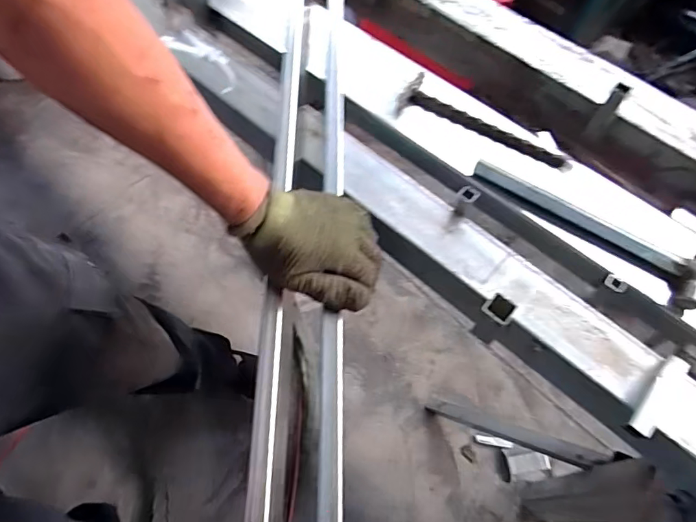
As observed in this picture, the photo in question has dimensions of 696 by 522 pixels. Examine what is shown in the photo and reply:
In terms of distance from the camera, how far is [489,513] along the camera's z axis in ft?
3.67

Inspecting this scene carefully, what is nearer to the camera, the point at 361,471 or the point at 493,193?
the point at 493,193

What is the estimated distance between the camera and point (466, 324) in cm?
132.4

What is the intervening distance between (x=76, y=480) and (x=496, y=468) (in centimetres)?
99.9

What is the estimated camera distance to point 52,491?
109.7cm

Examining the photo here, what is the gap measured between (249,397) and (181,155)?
965 mm

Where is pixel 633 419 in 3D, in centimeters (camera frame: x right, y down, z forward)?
(30.1, 16.8, 50.2)

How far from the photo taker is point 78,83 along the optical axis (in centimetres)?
33.9

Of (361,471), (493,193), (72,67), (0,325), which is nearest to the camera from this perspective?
(72,67)

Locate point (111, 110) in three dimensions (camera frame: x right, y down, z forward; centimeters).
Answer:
(-17.8, -11.3, 35.8)

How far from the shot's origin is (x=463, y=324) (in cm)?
132.7

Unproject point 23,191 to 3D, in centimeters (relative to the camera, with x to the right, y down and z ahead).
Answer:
(-100.8, -21.6, 147.7)

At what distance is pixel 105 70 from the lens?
0.33 meters

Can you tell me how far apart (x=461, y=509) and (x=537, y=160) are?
2.739 ft

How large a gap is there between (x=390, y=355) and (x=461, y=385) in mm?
203

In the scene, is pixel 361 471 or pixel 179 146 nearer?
pixel 179 146

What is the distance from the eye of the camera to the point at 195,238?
1458 millimetres

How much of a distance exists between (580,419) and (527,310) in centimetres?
82.3

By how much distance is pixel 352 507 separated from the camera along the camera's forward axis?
43.88 inches

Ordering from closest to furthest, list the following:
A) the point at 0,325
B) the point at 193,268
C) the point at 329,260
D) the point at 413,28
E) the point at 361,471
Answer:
1. the point at 329,260
2. the point at 0,325
3. the point at 413,28
4. the point at 361,471
5. the point at 193,268

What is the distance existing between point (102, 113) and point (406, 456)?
3.467 feet

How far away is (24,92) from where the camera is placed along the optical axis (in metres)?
1.68

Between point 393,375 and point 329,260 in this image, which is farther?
point 393,375
